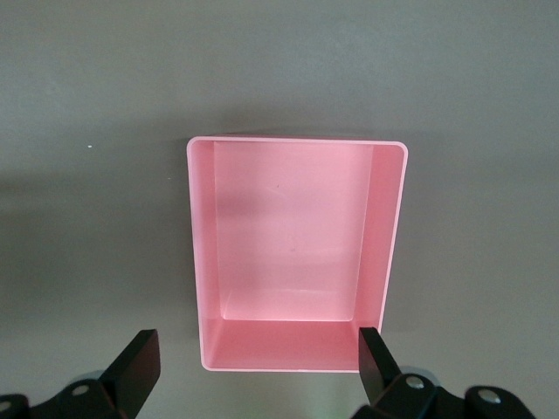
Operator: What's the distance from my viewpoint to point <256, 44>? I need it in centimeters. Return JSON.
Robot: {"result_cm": 41.6}
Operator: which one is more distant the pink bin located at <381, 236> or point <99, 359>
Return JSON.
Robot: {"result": "point <99, 359>"}
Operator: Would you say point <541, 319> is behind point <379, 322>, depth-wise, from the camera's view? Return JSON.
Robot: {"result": true}
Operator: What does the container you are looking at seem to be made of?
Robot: It seems to be made of smooth, slightly shiny plastic.
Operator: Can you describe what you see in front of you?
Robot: An empty pink rectangular container with rounded corners sits on a plain grey surface, seen from above. The two black fingers of my gripper reach in from the bottom corners of the view, and the right one overlaps the container's lower right corner.
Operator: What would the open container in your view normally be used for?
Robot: It would normally be used for holding or storing small items.
